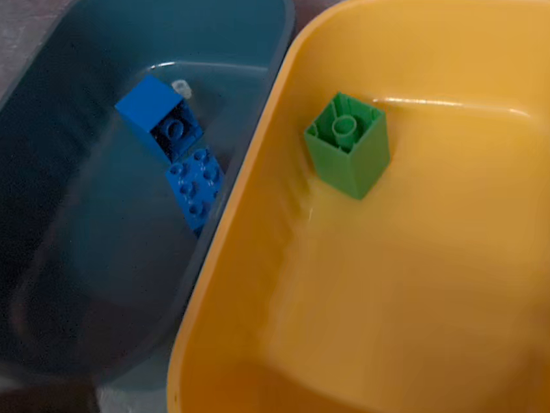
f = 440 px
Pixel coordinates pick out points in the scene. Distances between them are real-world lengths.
Give an estimate of the distance between the point at x=504, y=95 and the point at x=42, y=209.
=> 29.5 cm
How far apart are the point at x=13, y=394 and the point at x=483, y=320 in real space, point to point?
=> 19.3 cm
Could you tell me how far apart the point at x=319, y=161 and the point at x=517, y=25 really are?
=> 12.0 cm
How far into the scene is the point at x=504, y=95, counting from the camera?
=> 25.4 cm
Farther one, the point at x=42, y=209 or the point at x=517, y=25?
=> The point at x=42, y=209
Tell me the distance from the viewpoint to the point at x=319, y=161.
=> 25.0 cm
